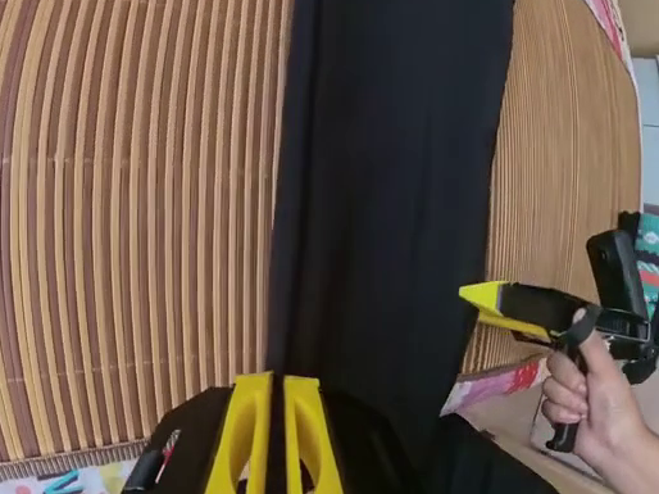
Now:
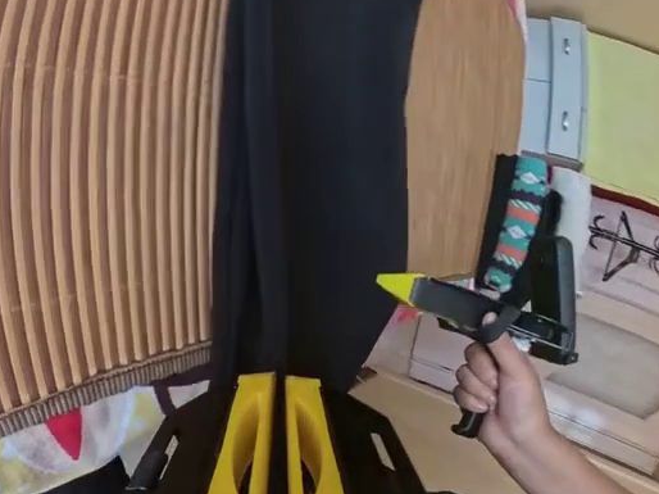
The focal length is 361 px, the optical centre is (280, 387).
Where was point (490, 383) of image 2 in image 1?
moved
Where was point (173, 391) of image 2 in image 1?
hidden
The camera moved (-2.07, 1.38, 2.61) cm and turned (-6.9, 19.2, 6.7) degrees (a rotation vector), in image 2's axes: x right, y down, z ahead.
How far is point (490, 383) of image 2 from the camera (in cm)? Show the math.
Same point in image 1: it moved, so can't triangulate
Depth by eye ≈ 27.3 cm
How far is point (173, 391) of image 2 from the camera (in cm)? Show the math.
Same point in image 1: hidden, so can't triangulate
Depth by eye ≈ 25.2 cm
